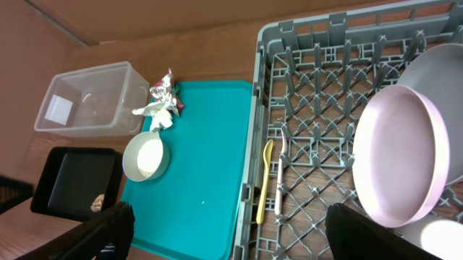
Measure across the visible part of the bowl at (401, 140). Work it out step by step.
Physical span ≈ 17.0 cm
Edges: (400, 86), (400, 225)
Span in pixels = 225 − 86 = 139 px
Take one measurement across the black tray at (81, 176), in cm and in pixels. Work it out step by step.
Physical span ≈ 19.6 cm
Edges: (70, 219), (84, 148)
Span in pixels = √((84 − 70)² + (219 − 148)²) = 72 px
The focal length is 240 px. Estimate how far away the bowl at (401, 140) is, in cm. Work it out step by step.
Depth = focal length × physical span / span in pixels = 240 × 17.0 / 139 = 29.4 cm
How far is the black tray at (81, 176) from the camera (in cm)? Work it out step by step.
Depth = focal length × physical span / span in pixels = 240 × 19.6 / 72 = 65.3 cm
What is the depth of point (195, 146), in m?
0.562
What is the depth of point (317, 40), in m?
0.491
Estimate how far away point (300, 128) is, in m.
0.467
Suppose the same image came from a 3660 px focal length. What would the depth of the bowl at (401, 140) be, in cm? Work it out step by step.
Depth = focal length × physical span / span in pixels = 3660 × 17.0 / 139 = 447.6 cm
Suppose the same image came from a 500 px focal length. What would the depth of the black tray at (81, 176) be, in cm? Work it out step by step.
Depth = focal length × physical span / span in pixels = 500 × 19.6 / 72 = 136.1 cm
